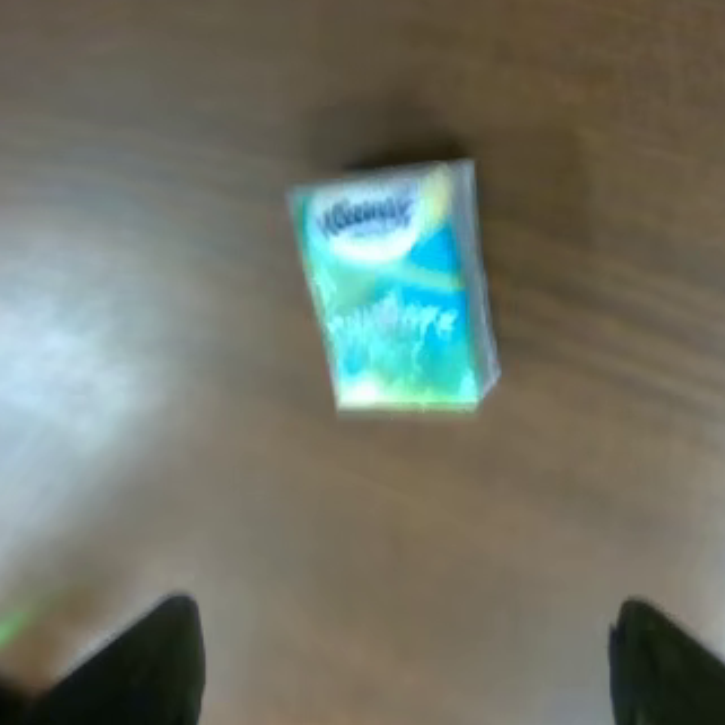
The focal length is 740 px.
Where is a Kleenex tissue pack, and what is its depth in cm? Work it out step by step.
Location: (382, 220)
Edge pixels: (380, 172), (410, 409)
Apparent span = √((410 - 380)² + (409 - 172)²) = 239 px
Real span ≈ 7.5 cm
Distance from the camera = focal length × real span / apparent span = 740 × 7.5 / 239 = 23.2 cm
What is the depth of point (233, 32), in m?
0.242
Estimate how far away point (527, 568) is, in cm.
28.3
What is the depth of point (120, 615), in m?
0.371
